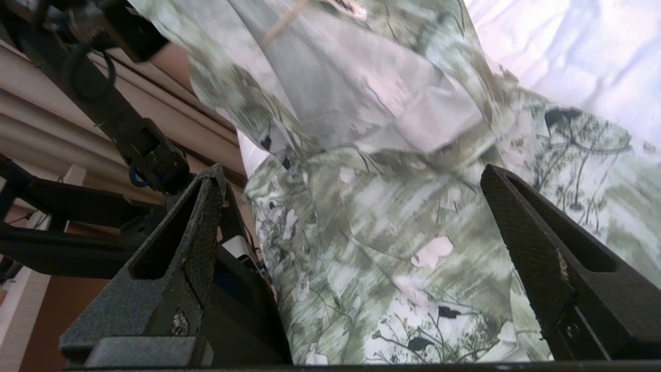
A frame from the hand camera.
**Camera distance of the spot at (x=399, y=322)?
[A] 0.341 m
[B] 0.633 m**
A

**i need the depth for the spot at (x=210, y=137)
[A] 1.492 m
[B] 0.441 m
[C] 0.811 m**
A

**Which is at a greater distance from the camera, the spot at (x=44, y=252) or the spot at (x=85, y=212)?
[A] the spot at (x=85, y=212)
[B] the spot at (x=44, y=252)**
A

**Please tell me the depth of the spot at (x=580, y=215) as seen from the camera.
[A] 0.272 m
[B] 0.177 m**
A

**Which is at less depth: the spot at (x=496, y=244) or the spot at (x=383, y=280)?
[A] the spot at (x=496, y=244)
[B] the spot at (x=383, y=280)**
A

**If you stretched a string from the spot at (x=210, y=137) straight to the spot at (x=44, y=252), how long would it be?
[A] 0.817 m
[B] 1.282 m**
B

